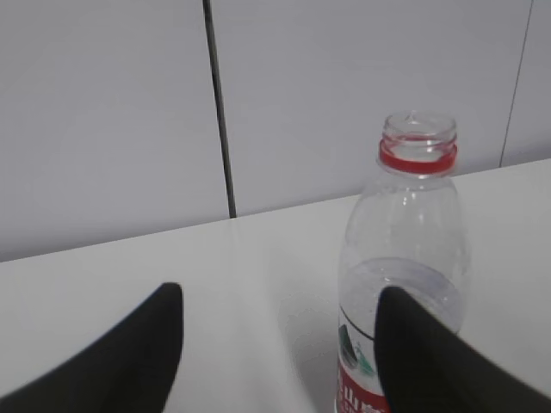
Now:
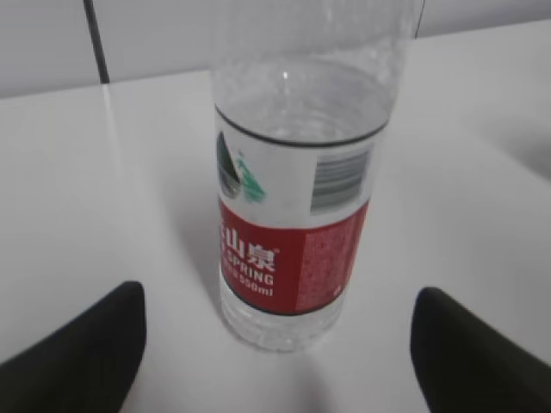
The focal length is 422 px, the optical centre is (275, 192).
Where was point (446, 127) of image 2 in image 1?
[534, 267]
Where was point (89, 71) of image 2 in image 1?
[221, 208]
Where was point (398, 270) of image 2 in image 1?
out of view
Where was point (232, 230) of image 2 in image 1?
[349, 389]
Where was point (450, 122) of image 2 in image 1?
[538, 261]
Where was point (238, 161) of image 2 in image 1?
[357, 348]
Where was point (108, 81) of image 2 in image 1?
[235, 215]
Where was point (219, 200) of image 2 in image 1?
[339, 362]
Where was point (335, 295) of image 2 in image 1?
out of view
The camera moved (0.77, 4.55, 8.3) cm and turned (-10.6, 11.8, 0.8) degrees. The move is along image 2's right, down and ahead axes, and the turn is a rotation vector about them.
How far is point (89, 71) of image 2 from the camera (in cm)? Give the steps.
In image 1: (221, 208)
Lens distortion: small
Without the rotation = (221, 208) rotated by (10.6, -11.8, -0.8) degrees = (127, 129)
Disparity in y = 129 - 71 = 58 px
Pixels from centre = 129 - 192 = -63 px
Depth = (focal length × move down - pixels from centre × move ahead) / disparity = (422 × 4.55 - (-63) × 8.3) / 58 = (1920.1 - (-522.9)) / 58 = 2443 / 58 = 42.1 cm
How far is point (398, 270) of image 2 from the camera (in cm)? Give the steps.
In image 1: out of view, so can't triangulate
Depth by eye ≈ 24.3 cm
